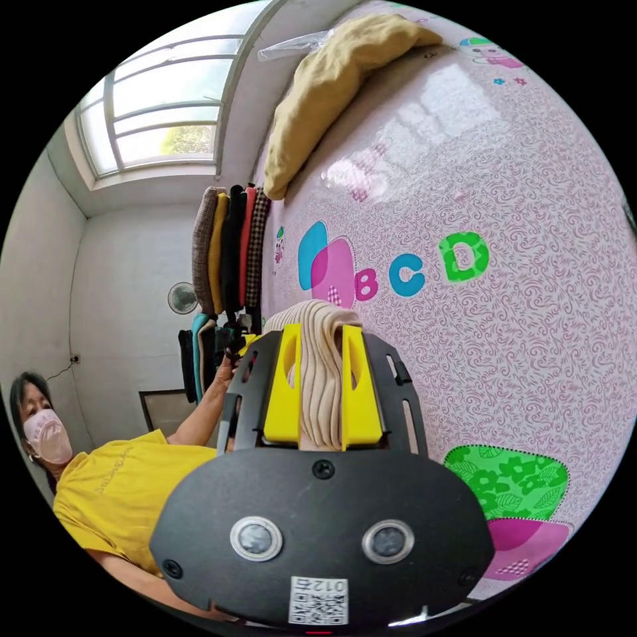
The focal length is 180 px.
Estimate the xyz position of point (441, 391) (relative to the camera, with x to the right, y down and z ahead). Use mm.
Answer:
(126, 68, 158)

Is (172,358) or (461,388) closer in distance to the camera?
(461,388)

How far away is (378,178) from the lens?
0.214 metres

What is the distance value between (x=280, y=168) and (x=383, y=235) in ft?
1.534

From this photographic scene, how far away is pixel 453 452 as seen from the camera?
135 mm

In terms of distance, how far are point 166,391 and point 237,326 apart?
2143 millimetres

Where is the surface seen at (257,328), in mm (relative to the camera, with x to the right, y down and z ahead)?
(-348, 20, 1023)

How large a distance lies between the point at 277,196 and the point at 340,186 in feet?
1.325

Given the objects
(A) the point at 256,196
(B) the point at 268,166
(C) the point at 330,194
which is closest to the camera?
(C) the point at 330,194

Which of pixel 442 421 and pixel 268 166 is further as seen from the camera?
pixel 268 166

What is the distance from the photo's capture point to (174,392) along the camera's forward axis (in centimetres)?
206.0

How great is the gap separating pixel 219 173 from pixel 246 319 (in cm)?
226.6

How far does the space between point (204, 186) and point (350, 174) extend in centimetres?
284.8

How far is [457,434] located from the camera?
0.135 metres

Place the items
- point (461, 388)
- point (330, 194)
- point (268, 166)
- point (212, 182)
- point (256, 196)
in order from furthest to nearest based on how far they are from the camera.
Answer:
point (212, 182)
point (256, 196)
point (268, 166)
point (330, 194)
point (461, 388)

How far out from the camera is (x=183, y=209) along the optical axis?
2.066m

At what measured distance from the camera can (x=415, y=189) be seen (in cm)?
16.6

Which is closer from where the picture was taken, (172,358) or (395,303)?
(395,303)

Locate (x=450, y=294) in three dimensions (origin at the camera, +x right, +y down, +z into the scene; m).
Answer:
(0.127, -0.028, 0.150)

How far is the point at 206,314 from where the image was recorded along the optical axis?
964 millimetres

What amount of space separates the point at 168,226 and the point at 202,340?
2423 millimetres

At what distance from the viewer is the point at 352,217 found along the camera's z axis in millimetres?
276

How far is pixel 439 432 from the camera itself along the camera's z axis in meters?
0.154
